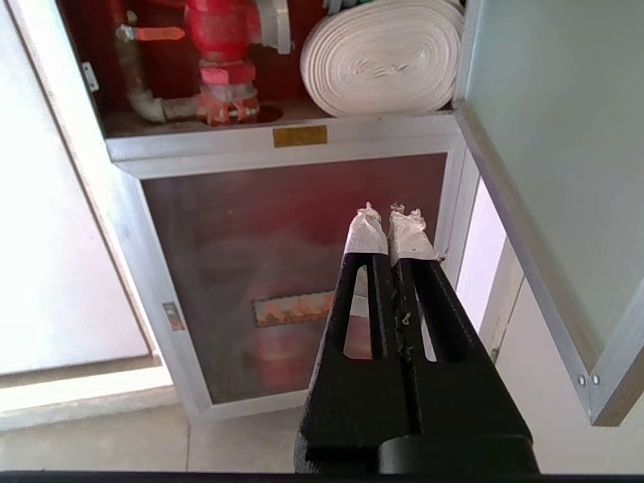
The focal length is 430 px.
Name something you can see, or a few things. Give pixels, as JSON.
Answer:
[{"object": "door", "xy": [589, 168]}]

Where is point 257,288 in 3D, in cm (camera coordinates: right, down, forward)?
(-14.0, 10.3, 95.0)

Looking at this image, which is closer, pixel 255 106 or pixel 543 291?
pixel 543 291

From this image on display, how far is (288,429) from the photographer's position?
4.357 feet

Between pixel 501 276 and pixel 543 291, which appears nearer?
pixel 543 291

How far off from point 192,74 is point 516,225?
2.151ft

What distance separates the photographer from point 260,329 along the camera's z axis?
1.029 metres

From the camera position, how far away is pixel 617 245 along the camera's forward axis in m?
0.312

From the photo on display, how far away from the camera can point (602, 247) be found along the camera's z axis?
0.330 metres

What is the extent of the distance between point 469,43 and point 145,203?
0.617m

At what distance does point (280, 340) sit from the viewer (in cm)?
106.9

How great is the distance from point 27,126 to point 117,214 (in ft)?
0.994

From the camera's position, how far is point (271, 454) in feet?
4.191

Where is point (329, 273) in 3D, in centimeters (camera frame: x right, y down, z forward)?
(1.6, 7.1, 95.9)

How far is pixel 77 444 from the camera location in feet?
4.392

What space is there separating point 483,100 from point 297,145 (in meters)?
0.315

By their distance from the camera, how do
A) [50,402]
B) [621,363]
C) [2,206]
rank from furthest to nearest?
[50,402] > [2,206] > [621,363]

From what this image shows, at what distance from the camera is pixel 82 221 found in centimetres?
103.2
